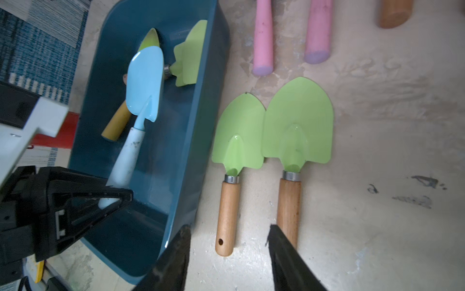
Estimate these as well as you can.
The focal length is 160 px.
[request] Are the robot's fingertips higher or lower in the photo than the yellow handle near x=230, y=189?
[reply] The robot's fingertips are lower in the photo.
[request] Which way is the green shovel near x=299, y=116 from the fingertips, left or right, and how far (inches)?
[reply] Probably 3.2 inches right.
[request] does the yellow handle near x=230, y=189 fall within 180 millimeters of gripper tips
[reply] Yep.
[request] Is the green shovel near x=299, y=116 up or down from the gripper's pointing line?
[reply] Move up.
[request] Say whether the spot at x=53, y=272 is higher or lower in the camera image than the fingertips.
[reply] The spot at x=53, y=272 is lower in the camera image.
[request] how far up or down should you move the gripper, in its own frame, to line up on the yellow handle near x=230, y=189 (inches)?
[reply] Move 1.7 inches down.
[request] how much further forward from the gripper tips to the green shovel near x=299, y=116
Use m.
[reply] The green shovel near x=299, y=116 is 0.123 meters ahead.
